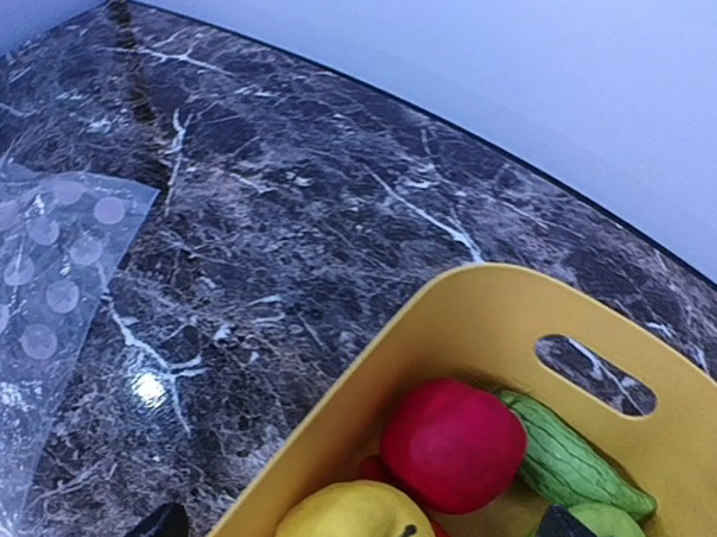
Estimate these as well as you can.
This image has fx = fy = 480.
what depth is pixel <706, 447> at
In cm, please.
20cm
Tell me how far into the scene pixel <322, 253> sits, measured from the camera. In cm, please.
38cm
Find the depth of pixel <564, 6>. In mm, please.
363mm
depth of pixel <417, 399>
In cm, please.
24cm
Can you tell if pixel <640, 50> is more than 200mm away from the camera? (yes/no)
Yes
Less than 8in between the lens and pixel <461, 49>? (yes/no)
No
